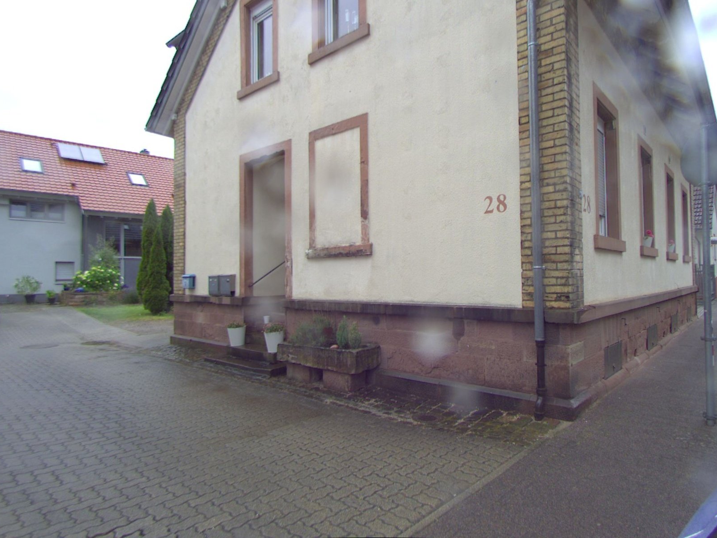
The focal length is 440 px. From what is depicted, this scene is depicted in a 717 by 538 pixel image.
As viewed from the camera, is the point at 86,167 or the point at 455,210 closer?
the point at 455,210

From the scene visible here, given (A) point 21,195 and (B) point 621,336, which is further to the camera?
(A) point 21,195

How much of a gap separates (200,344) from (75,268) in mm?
20409

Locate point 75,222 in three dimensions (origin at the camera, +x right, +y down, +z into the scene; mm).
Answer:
(-16016, -2558, 25939)

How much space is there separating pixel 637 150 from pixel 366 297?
205 inches

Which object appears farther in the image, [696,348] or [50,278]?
[50,278]

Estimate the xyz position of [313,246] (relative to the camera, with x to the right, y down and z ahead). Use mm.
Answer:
(-743, -351, 7403)

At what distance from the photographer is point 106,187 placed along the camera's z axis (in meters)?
27.4

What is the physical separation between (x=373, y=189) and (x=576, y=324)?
3.30 metres

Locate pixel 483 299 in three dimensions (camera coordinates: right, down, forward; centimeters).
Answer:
(151, 35, 531)

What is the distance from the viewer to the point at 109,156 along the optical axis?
30.6 m

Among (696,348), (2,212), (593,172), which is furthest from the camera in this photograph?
(2,212)

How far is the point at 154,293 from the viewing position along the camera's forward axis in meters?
17.3

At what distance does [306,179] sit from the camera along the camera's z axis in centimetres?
760

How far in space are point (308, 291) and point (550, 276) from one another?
4.03 metres

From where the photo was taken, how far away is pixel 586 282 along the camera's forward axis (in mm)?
5088

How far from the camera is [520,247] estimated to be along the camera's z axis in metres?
5.00

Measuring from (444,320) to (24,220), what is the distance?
26.8m

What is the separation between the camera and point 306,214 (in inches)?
299

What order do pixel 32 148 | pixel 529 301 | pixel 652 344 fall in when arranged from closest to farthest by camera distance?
pixel 529 301 → pixel 652 344 → pixel 32 148

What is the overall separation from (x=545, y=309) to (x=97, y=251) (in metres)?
24.3

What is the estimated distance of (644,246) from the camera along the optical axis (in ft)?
24.3

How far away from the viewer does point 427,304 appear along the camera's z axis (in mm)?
5790
